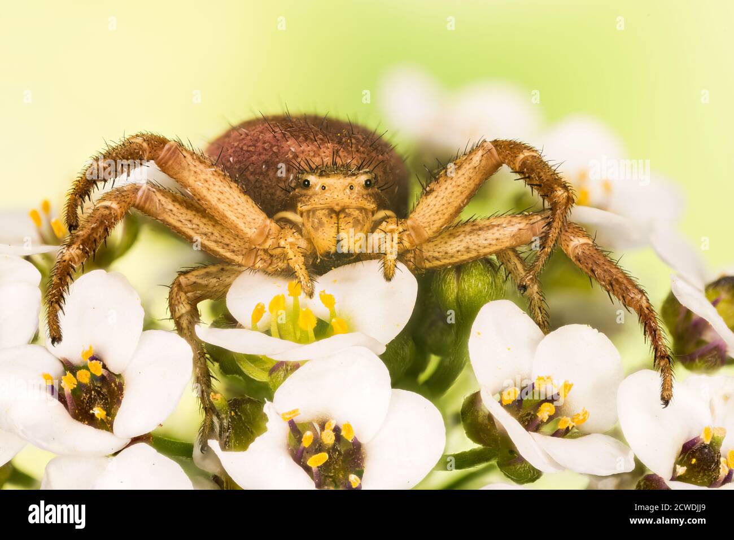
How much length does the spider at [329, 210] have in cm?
1.3 centimetres
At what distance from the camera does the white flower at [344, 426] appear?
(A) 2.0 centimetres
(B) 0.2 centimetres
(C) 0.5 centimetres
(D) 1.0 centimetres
A
